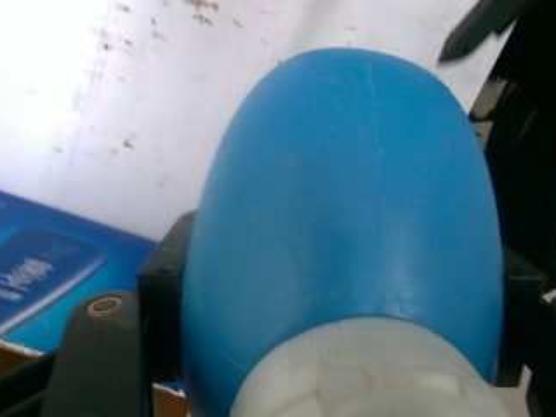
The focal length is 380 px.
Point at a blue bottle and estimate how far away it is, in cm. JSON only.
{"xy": [346, 230], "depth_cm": 6.6}
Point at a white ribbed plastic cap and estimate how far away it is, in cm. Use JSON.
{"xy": [364, 367], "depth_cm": 5.0}
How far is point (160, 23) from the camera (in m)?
0.292
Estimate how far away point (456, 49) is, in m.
0.169
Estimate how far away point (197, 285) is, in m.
0.073
